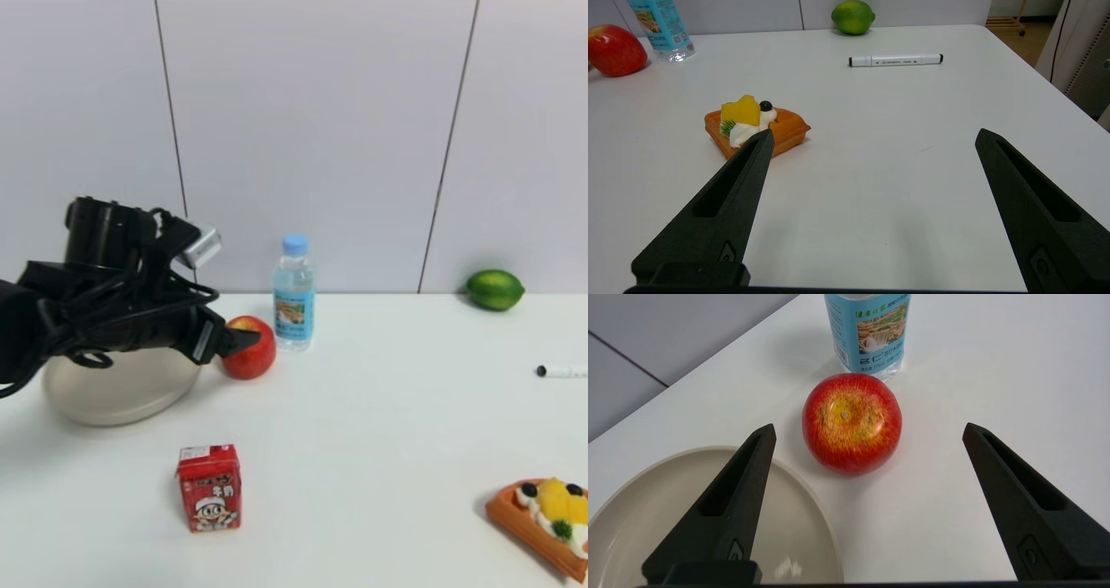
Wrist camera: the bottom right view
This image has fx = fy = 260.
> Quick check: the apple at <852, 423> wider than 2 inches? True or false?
True
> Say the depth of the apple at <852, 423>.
6.9 inches
